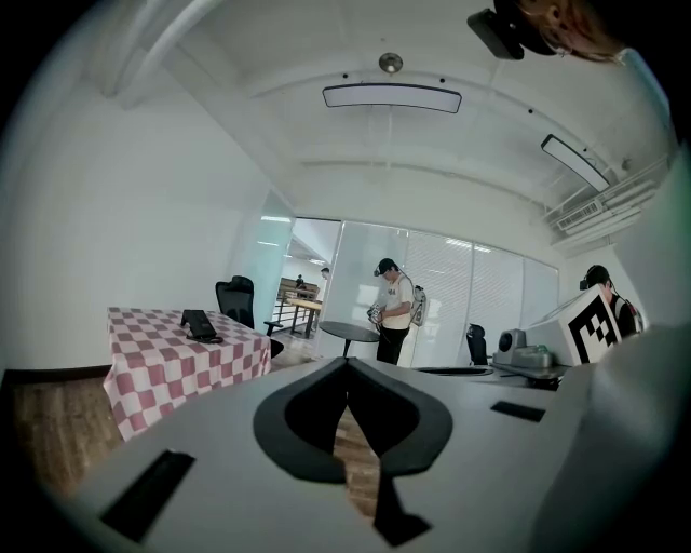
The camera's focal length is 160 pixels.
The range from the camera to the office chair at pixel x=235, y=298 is 1.55 m.
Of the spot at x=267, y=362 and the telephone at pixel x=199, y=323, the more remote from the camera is the spot at x=267, y=362.
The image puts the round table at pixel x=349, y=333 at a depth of 1.84 m.
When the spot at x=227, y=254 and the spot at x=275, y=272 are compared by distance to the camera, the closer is the spot at x=227, y=254.
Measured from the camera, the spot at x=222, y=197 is 1.44 m away.
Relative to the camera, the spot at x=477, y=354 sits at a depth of 1.59 m.
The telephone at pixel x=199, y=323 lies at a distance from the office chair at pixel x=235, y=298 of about 1.01 m.
